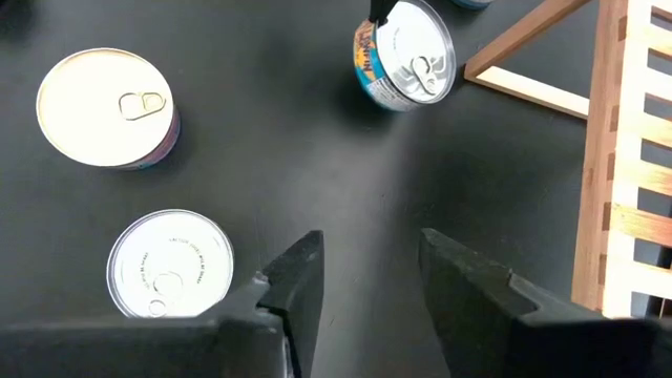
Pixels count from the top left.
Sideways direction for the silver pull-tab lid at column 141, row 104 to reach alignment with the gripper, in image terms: right.
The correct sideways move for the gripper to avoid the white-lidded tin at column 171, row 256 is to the right.
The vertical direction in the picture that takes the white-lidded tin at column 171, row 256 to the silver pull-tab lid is up.
